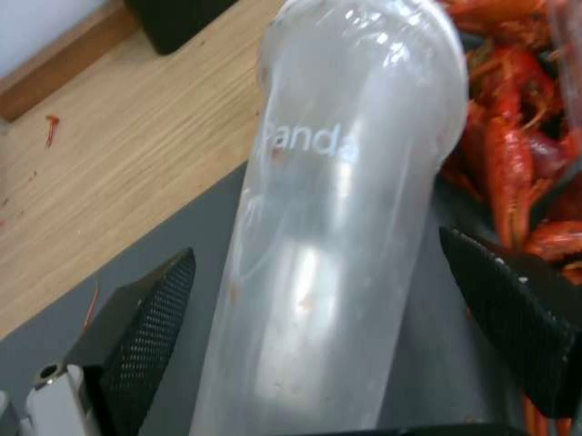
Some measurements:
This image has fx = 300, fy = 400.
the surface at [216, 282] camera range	18.3 cm
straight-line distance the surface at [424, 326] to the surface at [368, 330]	5.6 cm
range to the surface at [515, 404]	12.4 cm
